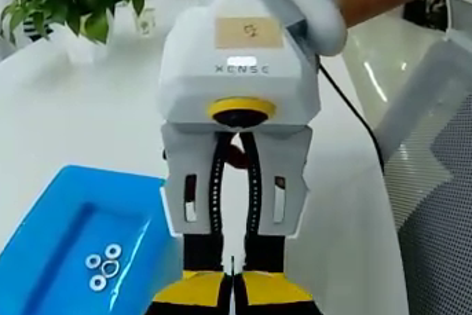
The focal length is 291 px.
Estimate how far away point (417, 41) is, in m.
3.314
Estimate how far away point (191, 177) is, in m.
0.163
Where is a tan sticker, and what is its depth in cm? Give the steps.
Pixel: (251, 32)
Endpoints: (216, 32), (281, 32)
Size in the image = 281 - 216 = 65 px
Actual size ≈ 2.4 cm
Distance = focal length * actual size / size in the image = 291 * 2.4 / 65 = 10.7 cm
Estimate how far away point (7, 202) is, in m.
0.286
